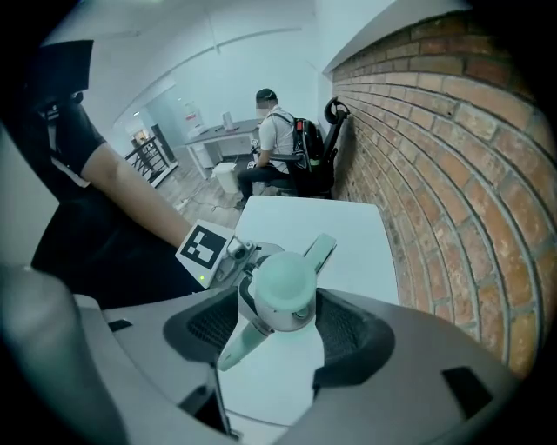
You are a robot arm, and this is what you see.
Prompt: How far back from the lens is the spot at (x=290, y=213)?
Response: Around 20.8 inches.

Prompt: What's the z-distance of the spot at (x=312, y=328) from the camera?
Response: Around 11.2 inches.

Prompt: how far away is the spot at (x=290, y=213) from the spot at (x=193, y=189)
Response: Around 89.7 inches.

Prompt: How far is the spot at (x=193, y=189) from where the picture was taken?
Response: Around 83.2 inches.

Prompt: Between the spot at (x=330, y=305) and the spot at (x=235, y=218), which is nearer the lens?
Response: The spot at (x=330, y=305).

